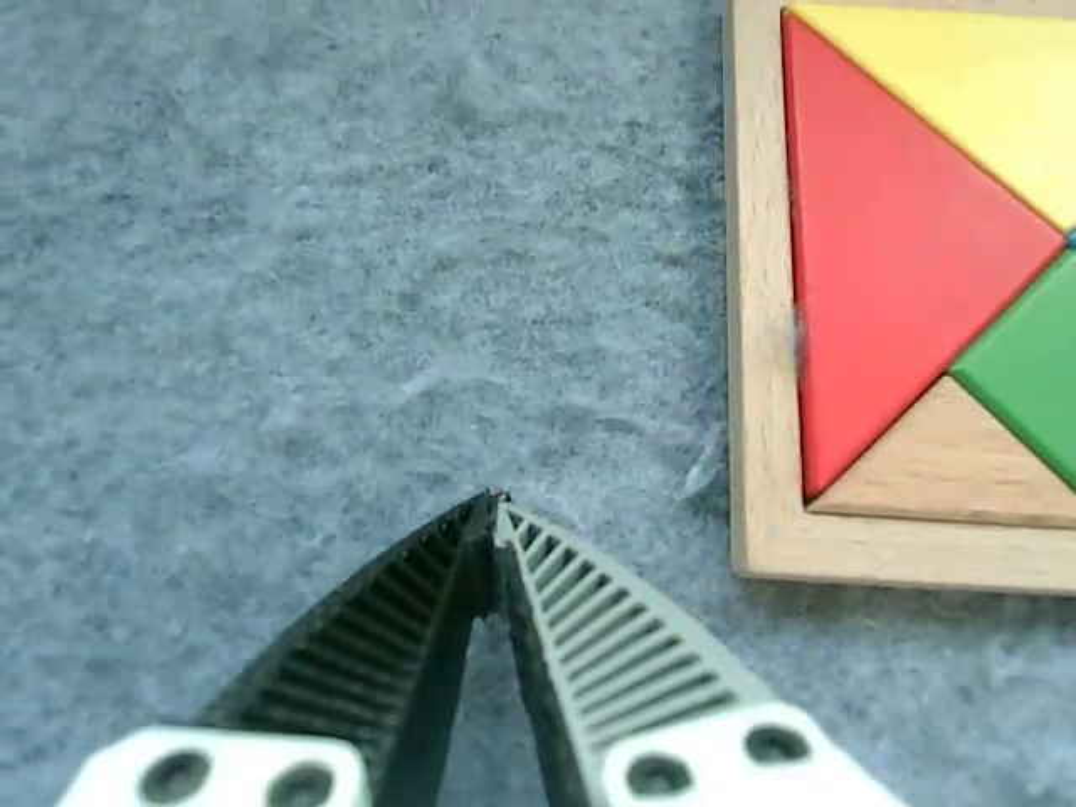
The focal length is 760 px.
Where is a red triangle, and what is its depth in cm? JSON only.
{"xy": [913, 247], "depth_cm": 13.5}
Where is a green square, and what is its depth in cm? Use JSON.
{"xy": [1017, 369], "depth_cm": 12.8}
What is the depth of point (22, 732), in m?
0.119
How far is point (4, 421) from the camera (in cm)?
13.5
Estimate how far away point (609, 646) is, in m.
0.091
